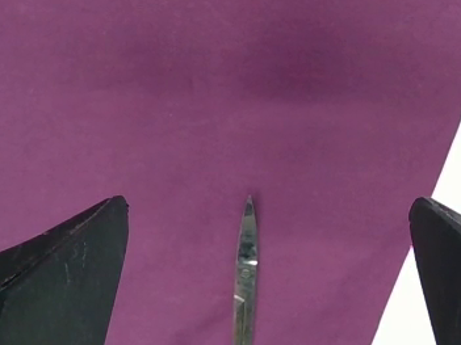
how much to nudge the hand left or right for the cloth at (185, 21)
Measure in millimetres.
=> 32 mm to the left, roughly.
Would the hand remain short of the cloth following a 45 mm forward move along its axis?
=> Yes
